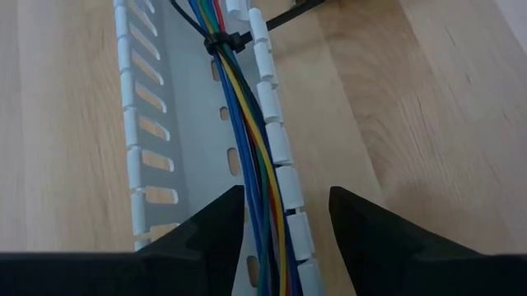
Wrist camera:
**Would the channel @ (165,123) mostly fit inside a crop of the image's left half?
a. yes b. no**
a. yes

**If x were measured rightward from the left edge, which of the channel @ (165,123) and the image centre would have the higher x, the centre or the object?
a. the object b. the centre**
b. the centre

